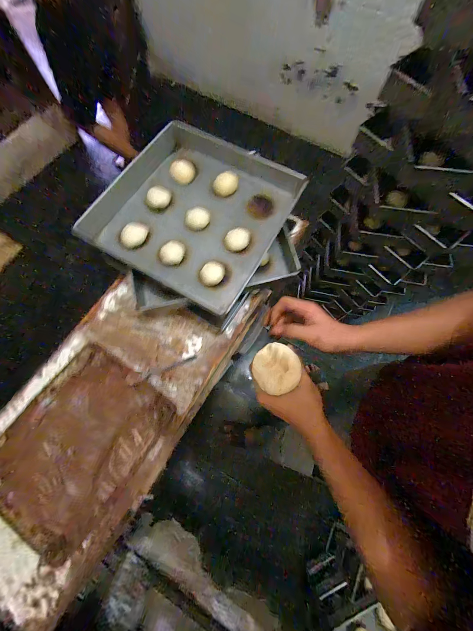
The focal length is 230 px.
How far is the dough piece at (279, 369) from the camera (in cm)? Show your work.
Edges: (276, 342), (276, 396)
Real span: about 8.0 cm
Apparent span = 396 - 342 = 54 px
Depth = focal length * real span / apparent span = 230 * 8.0 / 54 = 34.1 cm
